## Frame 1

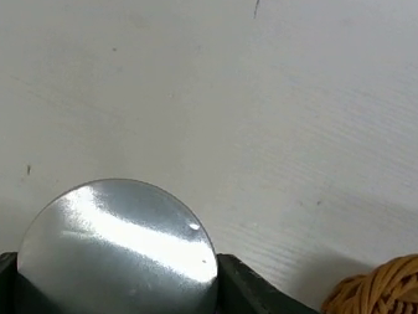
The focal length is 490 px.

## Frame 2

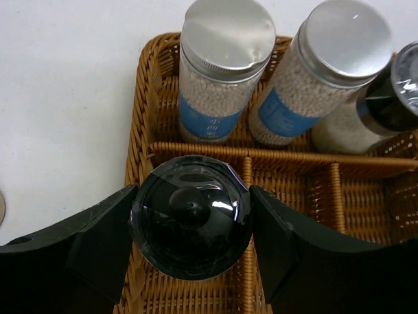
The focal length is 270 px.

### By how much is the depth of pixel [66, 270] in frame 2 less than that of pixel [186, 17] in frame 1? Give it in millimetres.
254

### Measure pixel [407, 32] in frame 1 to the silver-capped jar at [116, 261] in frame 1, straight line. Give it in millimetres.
289

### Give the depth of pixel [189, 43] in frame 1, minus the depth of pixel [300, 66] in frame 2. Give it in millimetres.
141

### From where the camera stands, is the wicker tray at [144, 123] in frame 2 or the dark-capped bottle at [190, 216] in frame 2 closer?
dark-capped bottle

